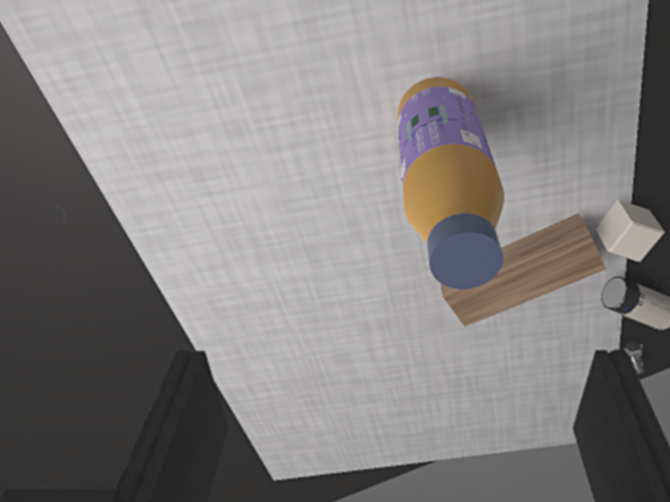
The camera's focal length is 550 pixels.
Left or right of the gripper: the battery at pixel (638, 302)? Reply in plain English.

To grasp the battery at pixel (638, 302), the jaws have to slide right.

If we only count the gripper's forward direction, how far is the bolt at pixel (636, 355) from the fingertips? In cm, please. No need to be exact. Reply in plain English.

Ignoring sideways offset, the bolt at pixel (636, 355) is ahead of the fingertips along the gripper's pointing direction by 25 centimetres.

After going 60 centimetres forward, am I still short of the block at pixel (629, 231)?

No.

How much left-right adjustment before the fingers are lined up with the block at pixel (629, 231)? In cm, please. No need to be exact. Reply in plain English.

The lateral offset of the block at pixel (629, 231) from the gripper fingertips is 15 centimetres right.

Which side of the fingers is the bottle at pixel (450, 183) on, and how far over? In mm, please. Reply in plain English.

The TCP must translate sideways to align with the bottle at pixel (450, 183), by 23 millimetres right.

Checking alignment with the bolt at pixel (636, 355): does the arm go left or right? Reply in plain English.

The bolt at pixel (636, 355) is positioned to the gripper's right.

